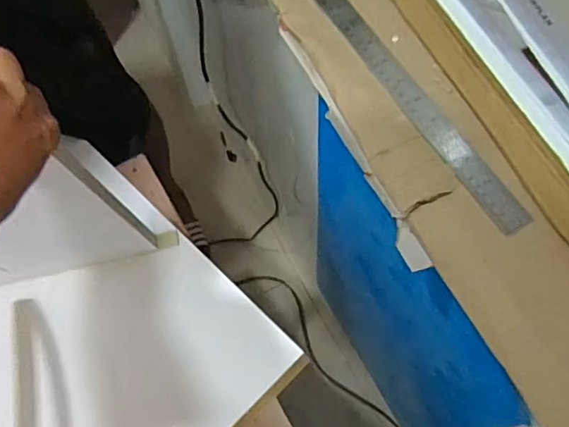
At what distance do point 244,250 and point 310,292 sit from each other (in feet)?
0.644

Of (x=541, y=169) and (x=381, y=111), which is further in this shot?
(x=381, y=111)

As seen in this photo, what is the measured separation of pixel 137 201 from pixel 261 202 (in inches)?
20.50

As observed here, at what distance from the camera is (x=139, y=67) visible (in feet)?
5.501

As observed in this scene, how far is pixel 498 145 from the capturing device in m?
0.480

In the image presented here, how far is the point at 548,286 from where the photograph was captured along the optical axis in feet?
1.399

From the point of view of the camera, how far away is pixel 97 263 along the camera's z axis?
0.758 meters

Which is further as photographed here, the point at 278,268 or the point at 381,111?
the point at 278,268

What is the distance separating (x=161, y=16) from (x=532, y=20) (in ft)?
3.267

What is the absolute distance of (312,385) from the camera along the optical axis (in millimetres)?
1219

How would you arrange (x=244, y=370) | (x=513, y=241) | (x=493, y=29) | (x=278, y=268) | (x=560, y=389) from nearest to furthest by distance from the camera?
(x=560, y=389)
(x=513, y=241)
(x=493, y=29)
(x=244, y=370)
(x=278, y=268)

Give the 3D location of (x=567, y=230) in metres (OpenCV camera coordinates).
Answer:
(0.228, 0.014, 0.437)

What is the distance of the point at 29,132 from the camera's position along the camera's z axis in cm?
35.7

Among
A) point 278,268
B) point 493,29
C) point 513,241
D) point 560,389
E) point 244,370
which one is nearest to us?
point 560,389

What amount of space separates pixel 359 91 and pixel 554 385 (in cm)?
30.0

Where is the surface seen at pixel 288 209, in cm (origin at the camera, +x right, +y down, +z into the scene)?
(1.0, -0.7, 122.8)

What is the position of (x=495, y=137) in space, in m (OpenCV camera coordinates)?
(0.184, -0.066, 0.482)

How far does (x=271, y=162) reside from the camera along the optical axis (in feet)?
3.750

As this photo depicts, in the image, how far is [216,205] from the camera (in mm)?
1366

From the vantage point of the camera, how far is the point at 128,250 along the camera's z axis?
76.9 centimetres

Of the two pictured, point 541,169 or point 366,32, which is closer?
point 541,169

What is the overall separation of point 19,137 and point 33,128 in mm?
13

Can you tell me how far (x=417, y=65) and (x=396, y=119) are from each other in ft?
0.224
